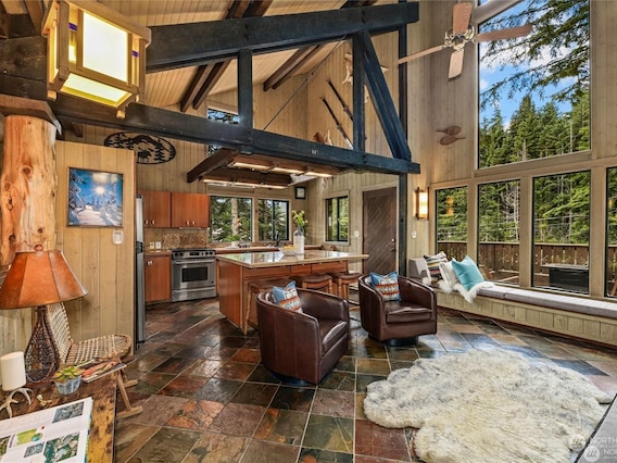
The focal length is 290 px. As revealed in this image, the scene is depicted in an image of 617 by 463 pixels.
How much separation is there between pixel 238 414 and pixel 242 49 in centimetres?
356

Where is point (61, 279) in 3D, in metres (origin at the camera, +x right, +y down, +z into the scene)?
(-1.31, 0.26, 1.53)

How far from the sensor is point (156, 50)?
2.66 m

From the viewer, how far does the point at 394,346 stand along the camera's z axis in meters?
3.47

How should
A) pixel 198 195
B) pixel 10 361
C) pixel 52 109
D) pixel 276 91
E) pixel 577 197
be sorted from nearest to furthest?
pixel 10 361 < pixel 52 109 < pixel 577 197 < pixel 198 195 < pixel 276 91

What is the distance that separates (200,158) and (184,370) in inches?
196

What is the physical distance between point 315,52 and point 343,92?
1.14 m

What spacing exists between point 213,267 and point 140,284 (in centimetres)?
240

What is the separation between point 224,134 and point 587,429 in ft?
12.8

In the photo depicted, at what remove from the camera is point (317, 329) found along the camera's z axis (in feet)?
8.13

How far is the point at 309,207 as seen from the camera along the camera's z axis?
8.60 meters

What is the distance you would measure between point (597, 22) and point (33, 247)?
269 inches

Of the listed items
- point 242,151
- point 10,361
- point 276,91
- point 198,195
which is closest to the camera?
point 10,361

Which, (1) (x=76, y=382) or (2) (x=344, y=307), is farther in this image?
(2) (x=344, y=307)

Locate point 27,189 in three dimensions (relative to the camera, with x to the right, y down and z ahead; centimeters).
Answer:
(-189, -28, 194)

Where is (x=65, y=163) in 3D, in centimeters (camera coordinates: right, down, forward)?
(-223, -62, 264)

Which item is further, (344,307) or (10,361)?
(344,307)

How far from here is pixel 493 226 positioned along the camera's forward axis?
5229mm

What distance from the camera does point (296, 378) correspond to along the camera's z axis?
8.54 ft

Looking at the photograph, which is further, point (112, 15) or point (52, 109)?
point (52, 109)

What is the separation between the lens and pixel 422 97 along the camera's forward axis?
238 inches

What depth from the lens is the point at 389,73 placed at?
243 inches

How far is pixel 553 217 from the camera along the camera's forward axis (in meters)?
4.50
